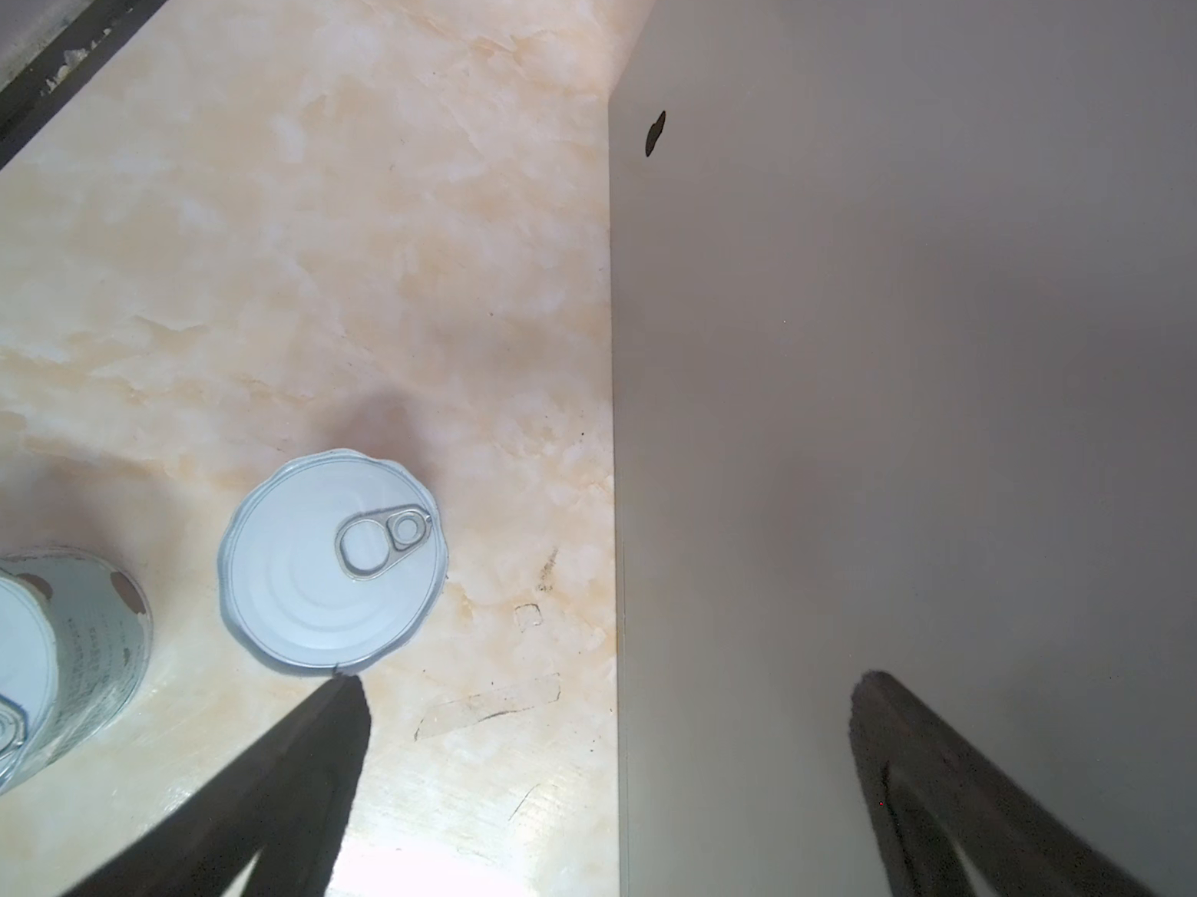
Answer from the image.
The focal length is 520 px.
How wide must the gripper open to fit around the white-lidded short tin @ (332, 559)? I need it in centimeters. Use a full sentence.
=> The width across the white-lidded short tin @ (332, 559) works out to 7.3 cm.
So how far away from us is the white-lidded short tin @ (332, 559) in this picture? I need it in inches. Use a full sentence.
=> The range from the camera to the white-lidded short tin @ (332, 559) is 7.2 in.
